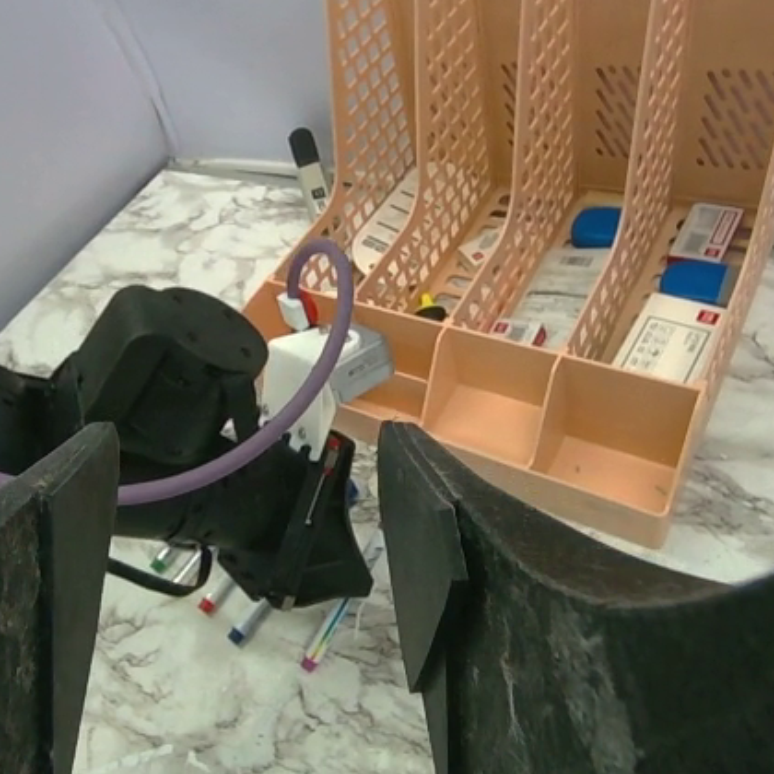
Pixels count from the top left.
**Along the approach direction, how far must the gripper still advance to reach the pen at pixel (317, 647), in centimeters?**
6.6 centimeters

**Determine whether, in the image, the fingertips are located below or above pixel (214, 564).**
above

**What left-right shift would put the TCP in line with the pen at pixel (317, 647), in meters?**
right by 0.031 meters

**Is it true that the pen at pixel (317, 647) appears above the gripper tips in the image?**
no

